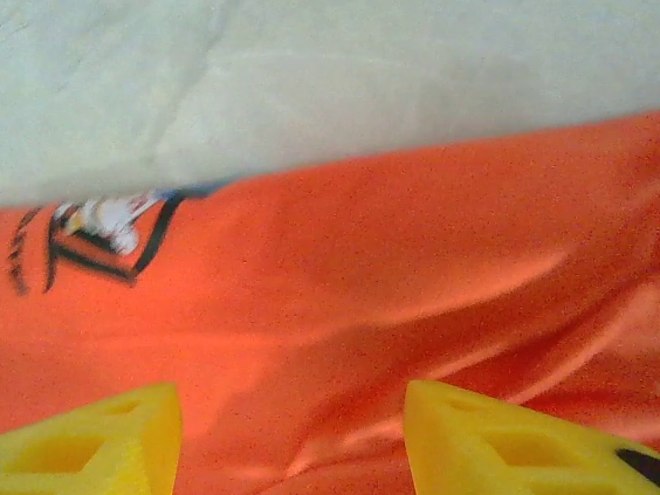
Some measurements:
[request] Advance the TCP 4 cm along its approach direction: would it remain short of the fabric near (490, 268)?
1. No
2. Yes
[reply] 1
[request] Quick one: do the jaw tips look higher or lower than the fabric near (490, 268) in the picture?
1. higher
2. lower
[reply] 2
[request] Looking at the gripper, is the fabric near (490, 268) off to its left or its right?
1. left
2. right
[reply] 2
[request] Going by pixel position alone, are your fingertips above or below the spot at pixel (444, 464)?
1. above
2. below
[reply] 1
